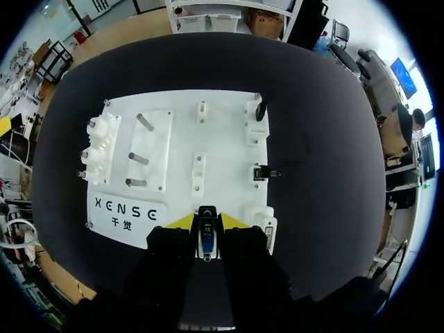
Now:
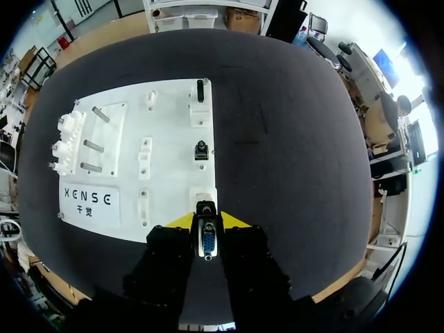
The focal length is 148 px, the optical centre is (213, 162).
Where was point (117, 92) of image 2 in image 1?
[158, 97]
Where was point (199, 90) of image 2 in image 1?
[260, 109]
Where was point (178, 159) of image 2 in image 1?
[234, 177]
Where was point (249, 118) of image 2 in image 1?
[295, 139]
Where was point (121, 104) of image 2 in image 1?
[166, 112]
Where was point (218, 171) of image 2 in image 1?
[270, 189]
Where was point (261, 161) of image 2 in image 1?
[304, 181]
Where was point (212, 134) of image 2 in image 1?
[266, 154]
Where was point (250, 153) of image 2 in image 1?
[296, 173]
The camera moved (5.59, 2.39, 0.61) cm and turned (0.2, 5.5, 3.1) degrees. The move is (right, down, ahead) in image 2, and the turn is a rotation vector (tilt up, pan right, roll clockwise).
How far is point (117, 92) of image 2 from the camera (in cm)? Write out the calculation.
In image 1: (158, 97)
Lens distortion: too large to triangulate
Depth by eye: about 20.3 cm
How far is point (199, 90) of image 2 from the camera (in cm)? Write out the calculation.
In image 1: (260, 109)
Lens distortion: too large to triangulate
Depth by eye: about 16.5 cm
